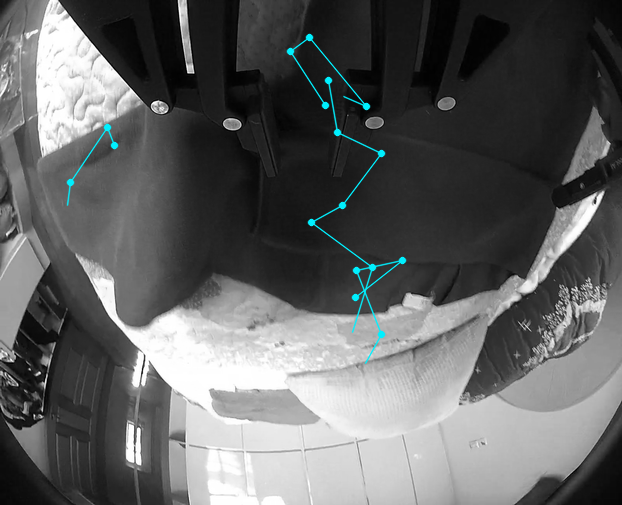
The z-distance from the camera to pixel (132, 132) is 4 in.
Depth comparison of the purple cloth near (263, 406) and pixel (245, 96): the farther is the purple cloth near (263, 406).
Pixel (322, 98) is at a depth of 5 in.
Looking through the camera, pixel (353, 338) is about 13 in away.
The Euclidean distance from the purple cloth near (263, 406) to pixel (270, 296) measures 20 in.
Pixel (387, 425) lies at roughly 14 in from the camera.
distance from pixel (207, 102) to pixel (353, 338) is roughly 13 in
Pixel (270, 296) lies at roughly 9 in from the camera.
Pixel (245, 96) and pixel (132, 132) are 3 in apart.
